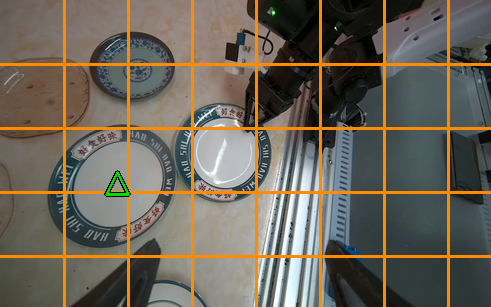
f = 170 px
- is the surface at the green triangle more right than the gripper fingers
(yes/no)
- No
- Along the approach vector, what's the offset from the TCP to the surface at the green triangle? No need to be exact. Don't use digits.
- One hundred seventy-four millimetres
